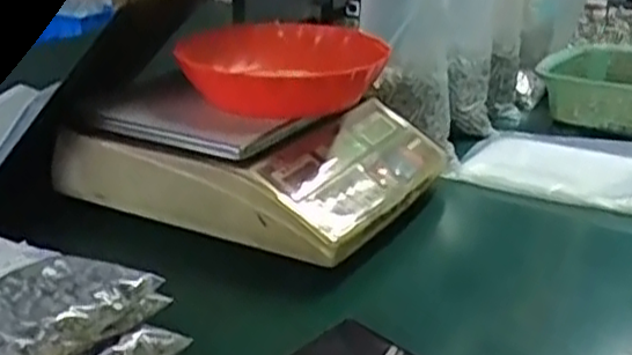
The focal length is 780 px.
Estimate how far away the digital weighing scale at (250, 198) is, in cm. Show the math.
Edge pixels: (82, 109), (416, 201)
Real size ≈ 36.3 cm
Size in pixels = √((416 − 82)² + (201 − 109)²) = 346 px
Distance from the camera = focal length × real size ÷ size in pixels = 780 × 36.3 ÷ 346 = 81.8 cm
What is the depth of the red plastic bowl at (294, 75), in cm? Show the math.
Edge pixels: (173, 53), (390, 53)
Real size ≈ 21.9 cm
Size in pixels = 390 − 173 = 217 px
Distance from the camera = focal length × real size ÷ size in pixels = 780 × 21.9 ÷ 217 = 78.7 cm
